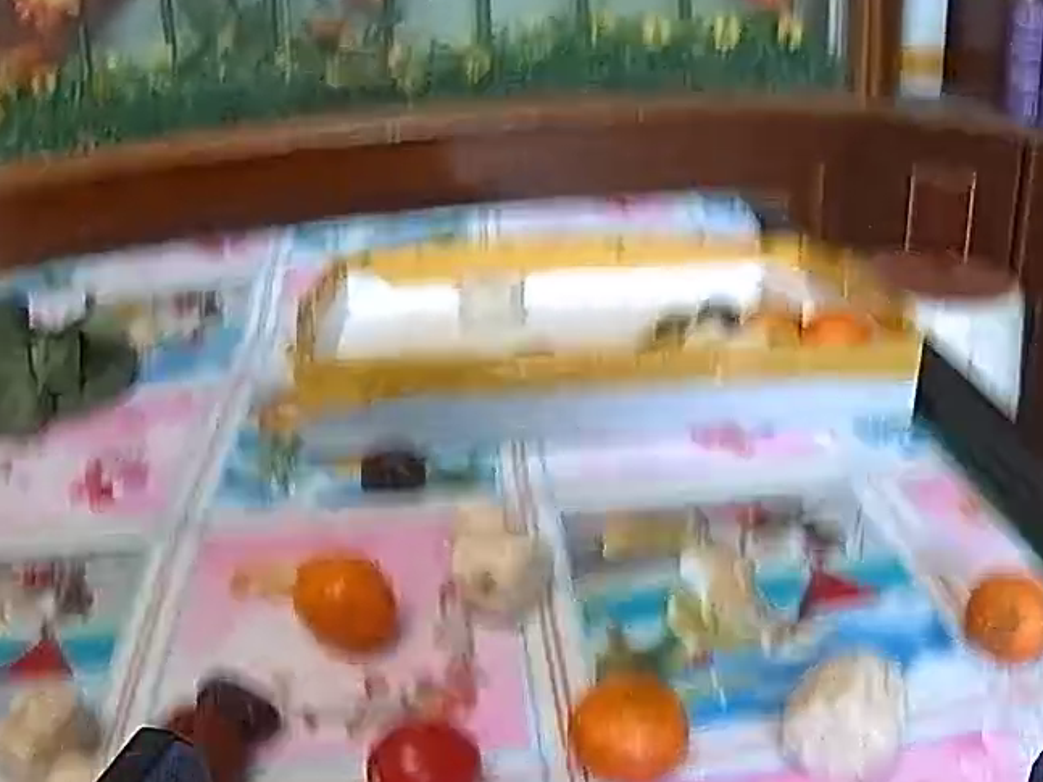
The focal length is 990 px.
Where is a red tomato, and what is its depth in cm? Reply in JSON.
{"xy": [421, 774], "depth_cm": 24.6}
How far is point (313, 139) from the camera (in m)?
1.292
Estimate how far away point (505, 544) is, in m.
0.332
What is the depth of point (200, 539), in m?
0.378
